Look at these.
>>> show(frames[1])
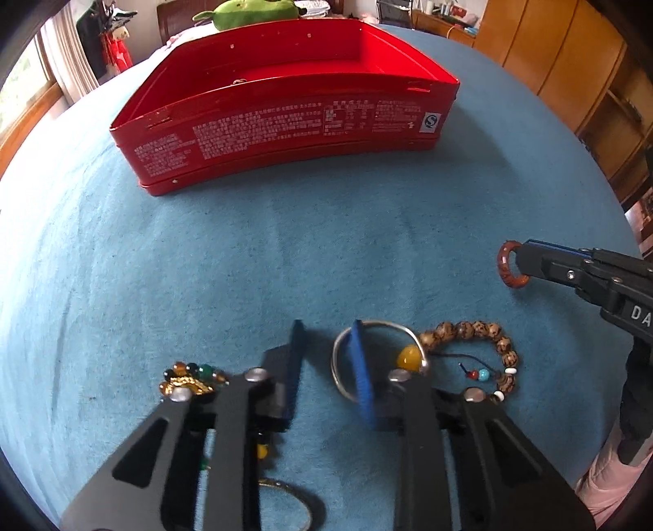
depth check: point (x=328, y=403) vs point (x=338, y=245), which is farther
point (x=338, y=245)
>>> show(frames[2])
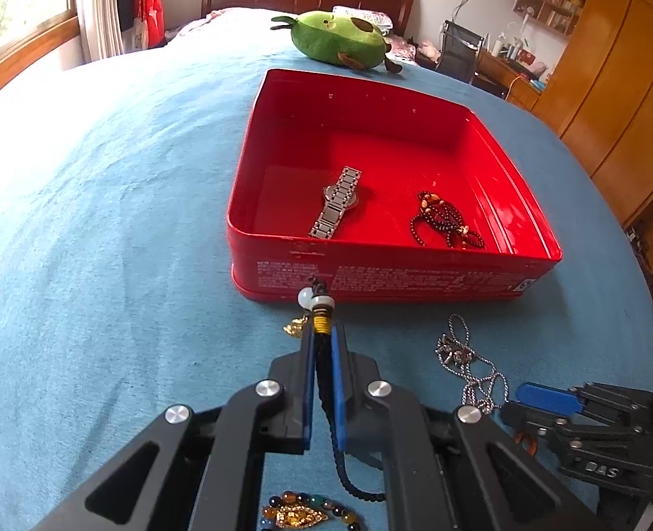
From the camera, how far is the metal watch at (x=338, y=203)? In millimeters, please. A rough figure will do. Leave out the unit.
235
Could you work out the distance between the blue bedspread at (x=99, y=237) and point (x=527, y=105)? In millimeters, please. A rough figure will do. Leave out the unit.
2472
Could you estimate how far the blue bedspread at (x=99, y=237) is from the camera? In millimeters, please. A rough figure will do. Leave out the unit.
183
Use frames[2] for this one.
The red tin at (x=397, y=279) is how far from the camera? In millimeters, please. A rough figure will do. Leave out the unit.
173
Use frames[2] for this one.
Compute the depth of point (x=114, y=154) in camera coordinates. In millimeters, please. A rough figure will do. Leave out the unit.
235
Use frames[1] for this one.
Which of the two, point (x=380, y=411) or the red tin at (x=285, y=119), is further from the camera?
red tin at (x=285, y=119)
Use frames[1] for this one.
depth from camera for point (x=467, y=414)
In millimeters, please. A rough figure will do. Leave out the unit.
59
